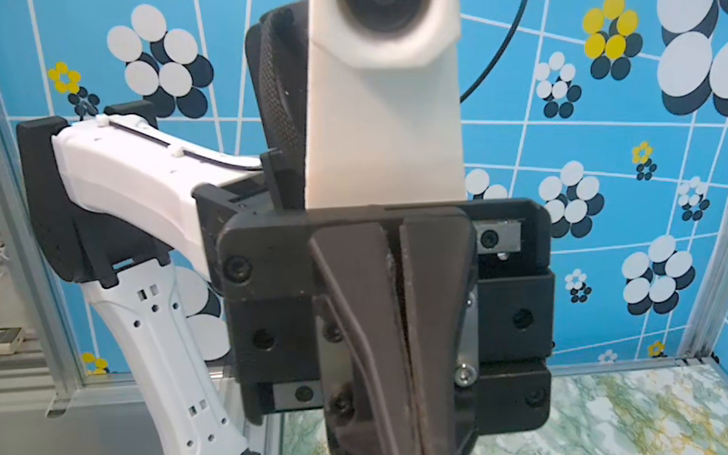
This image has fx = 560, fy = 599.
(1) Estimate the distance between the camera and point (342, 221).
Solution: 153 mm.
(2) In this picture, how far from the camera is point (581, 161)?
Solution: 778 mm.
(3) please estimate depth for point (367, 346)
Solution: 121 mm.
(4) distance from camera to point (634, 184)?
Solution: 802 mm.
